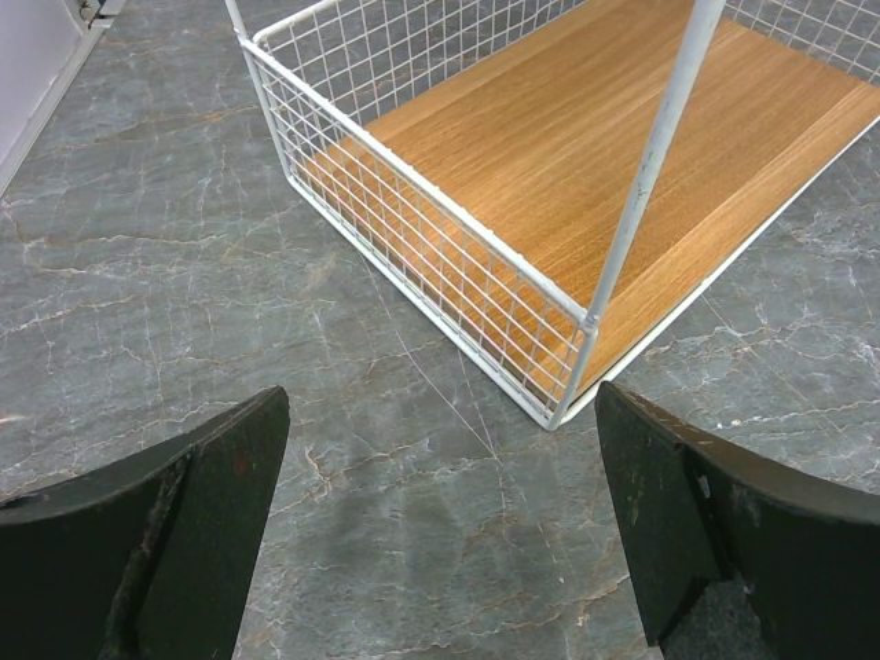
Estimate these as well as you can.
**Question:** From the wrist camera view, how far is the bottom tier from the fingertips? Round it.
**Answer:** About 0.20 m from the bottom tier.

